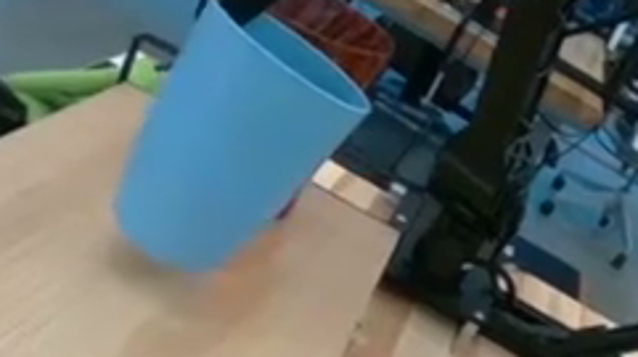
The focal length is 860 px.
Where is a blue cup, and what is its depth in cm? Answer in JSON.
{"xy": [255, 109], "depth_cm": 33.0}
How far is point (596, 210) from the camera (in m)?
4.689
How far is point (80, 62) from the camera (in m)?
3.069
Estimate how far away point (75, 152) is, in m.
0.442
